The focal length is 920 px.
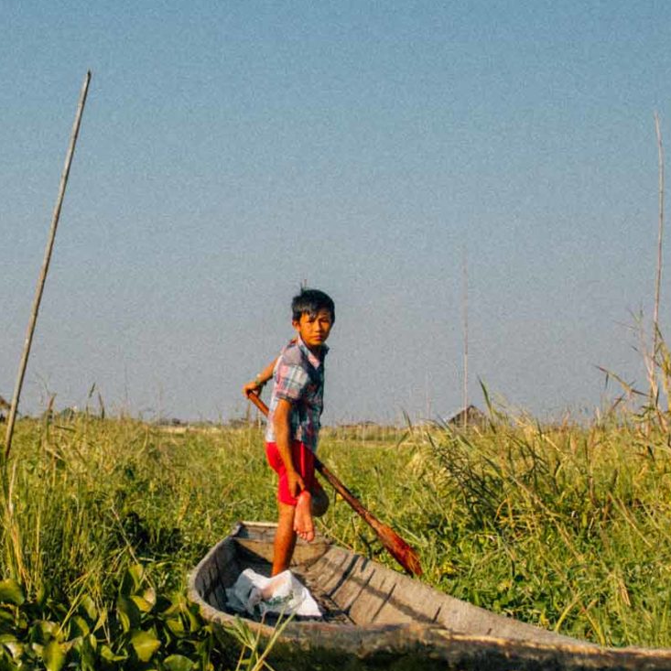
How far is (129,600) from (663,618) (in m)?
2.18

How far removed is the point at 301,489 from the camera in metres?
5.15

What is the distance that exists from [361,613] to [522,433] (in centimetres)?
213

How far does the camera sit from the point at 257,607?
4.94m

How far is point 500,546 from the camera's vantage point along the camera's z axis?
215 inches

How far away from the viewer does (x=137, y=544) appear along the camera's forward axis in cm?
546

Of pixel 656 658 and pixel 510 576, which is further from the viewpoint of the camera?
pixel 510 576

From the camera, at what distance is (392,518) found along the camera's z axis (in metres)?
6.47

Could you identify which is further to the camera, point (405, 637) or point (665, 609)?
point (665, 609)

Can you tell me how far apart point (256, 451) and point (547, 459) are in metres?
4.93

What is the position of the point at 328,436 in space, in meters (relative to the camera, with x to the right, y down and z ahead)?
(-0.12, 1.64, 14.78)

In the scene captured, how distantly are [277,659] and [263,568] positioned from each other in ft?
10.1

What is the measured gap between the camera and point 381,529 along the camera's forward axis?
5380 millimetres

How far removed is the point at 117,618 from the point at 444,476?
10.4ft

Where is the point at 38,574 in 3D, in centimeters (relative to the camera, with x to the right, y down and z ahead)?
(-131, 106, 397)

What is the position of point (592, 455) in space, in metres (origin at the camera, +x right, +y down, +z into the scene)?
(1.67, 0.79, 6.00)

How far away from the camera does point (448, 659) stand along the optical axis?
87.2 inches

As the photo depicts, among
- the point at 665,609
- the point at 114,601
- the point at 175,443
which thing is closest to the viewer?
the point at 665,609

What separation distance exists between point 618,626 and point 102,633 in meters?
2.18

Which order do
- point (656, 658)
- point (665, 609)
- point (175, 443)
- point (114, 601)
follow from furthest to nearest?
point (175, 443) > point (114, 601) > point (665, 609) > point (656, 658)

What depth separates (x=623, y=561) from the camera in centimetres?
463

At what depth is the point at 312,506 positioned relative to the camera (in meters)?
5.59

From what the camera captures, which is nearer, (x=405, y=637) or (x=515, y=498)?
(x=405, y=637)
